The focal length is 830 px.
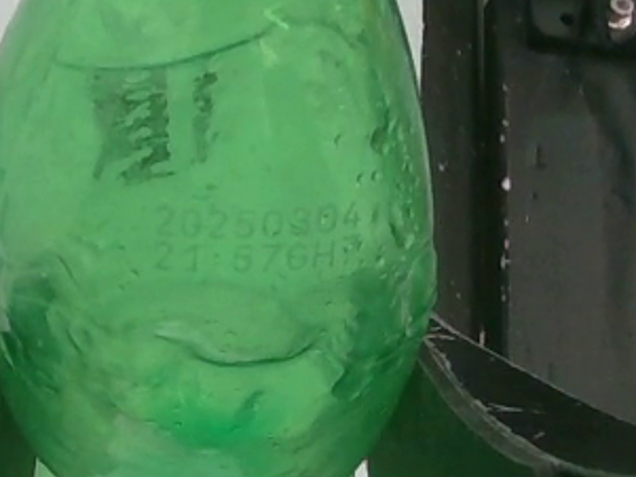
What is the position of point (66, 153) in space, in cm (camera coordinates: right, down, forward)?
(-2.5, -0.9, 8.0)

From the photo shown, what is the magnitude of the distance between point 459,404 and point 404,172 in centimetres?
2.5

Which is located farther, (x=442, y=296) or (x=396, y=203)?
(x=442, y=296)

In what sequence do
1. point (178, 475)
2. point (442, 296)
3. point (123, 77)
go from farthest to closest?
point (442, 296) → point (178, 475) → point (123, 77)

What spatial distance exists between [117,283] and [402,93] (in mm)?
37

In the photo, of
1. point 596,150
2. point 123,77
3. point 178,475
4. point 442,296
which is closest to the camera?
point 123,77

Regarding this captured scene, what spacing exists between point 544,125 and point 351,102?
0.27m

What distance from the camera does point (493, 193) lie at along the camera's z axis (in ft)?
1.09

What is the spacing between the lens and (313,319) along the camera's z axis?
0.297 ft

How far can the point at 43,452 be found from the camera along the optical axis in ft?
0.35

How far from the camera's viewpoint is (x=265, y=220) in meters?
0.08

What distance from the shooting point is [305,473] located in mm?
106

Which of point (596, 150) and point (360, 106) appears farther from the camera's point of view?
point (596, 150)

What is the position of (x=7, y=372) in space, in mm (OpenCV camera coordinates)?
(-38, 17, 99)

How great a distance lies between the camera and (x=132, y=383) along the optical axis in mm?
90

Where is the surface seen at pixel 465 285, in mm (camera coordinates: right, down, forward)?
(54, 17, 317)

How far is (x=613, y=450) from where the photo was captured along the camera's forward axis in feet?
0.25

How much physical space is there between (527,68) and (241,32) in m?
0.29

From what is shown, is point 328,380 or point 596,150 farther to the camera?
point 596,150

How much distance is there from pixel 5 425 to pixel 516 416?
6.2 cm

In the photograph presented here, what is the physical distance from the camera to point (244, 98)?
3.08 inches

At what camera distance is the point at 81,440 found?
9.9 centimetres

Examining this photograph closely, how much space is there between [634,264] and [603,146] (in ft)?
0.16
